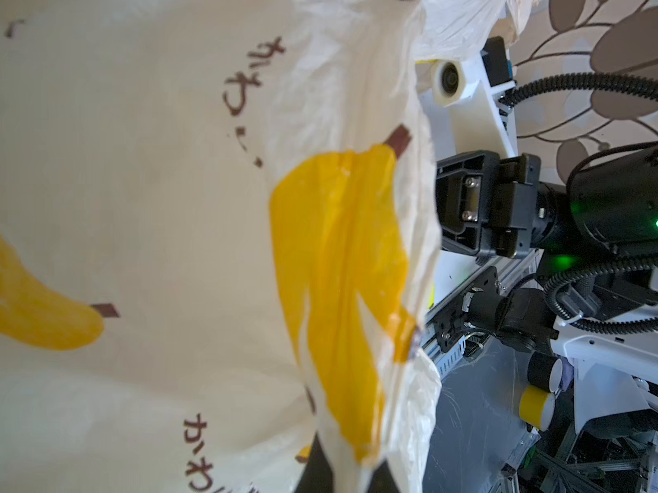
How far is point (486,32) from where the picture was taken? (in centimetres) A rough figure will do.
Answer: 18 centimetres.
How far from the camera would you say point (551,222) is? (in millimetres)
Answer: 192 millimetres.
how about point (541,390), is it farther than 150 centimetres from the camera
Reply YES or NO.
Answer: NO.
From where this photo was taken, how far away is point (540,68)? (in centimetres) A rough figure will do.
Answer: 53 centimetres.
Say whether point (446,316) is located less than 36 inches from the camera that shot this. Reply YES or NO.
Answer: YES.
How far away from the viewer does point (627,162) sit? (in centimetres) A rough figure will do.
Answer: 17 centimetres.
